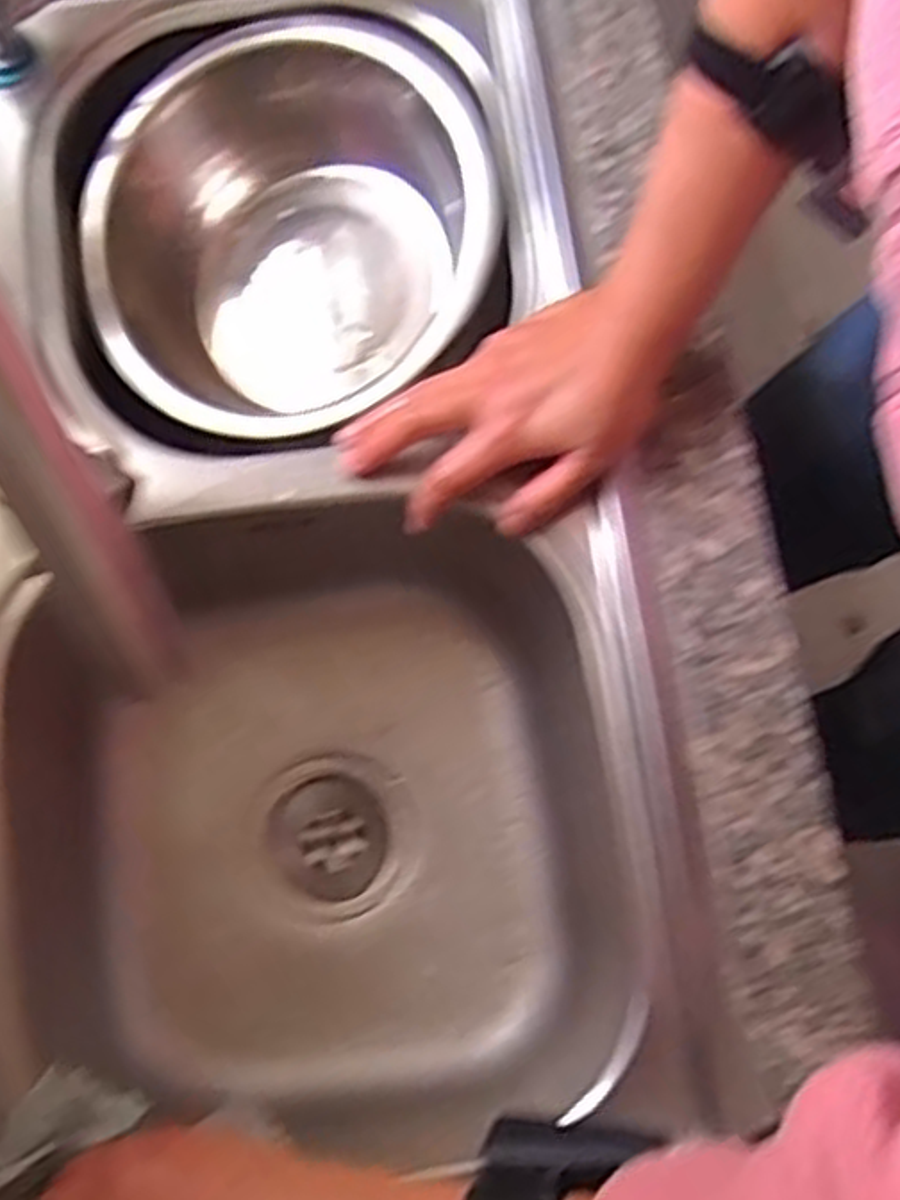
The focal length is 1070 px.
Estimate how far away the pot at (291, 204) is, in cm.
70.6
